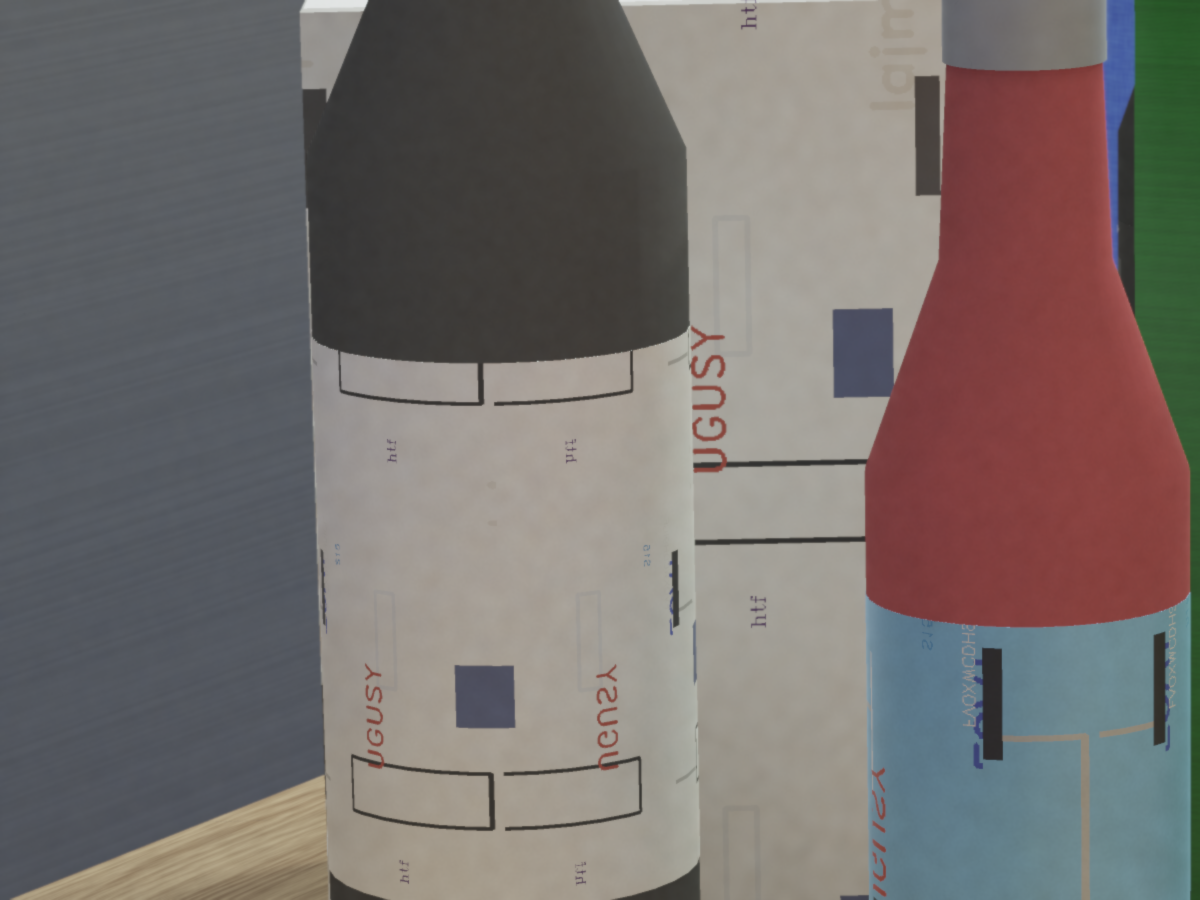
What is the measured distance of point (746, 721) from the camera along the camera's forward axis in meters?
1.19

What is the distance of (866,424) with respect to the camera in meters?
1.18

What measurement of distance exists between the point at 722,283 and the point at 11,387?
1.458ft

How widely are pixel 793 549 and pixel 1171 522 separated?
0.674ft

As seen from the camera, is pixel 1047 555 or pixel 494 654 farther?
pixel 494 654

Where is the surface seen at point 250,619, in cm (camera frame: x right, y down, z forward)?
(-10.8, 5.2, 168.4)

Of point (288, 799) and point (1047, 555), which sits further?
point (288, 799)

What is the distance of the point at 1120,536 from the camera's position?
981mm

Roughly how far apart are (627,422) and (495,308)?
3.7cm

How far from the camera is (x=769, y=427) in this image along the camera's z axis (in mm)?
1181

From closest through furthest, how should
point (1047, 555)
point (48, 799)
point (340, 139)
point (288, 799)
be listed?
1. point (1047, 555)
2. point (340, 139)
3. point (288, 799)
4. point (48, 799)

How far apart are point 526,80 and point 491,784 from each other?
0.456ft

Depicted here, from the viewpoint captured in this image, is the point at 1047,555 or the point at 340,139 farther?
the point at 340,139

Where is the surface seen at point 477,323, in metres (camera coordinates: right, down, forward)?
(-0.024, -0.025, 1.054)

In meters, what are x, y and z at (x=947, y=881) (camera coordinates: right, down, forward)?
(0.064, 0.079, 0.995)

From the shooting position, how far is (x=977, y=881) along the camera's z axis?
992mm

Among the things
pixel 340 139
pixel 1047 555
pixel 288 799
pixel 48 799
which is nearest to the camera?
pixel 1047 555

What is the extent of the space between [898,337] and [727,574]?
0.210 feet

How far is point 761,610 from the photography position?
1189mm

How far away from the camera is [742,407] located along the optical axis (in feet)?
3.87

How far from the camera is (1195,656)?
120.2 cm

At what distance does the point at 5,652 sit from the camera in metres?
1.58

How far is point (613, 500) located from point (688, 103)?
5.15 inches
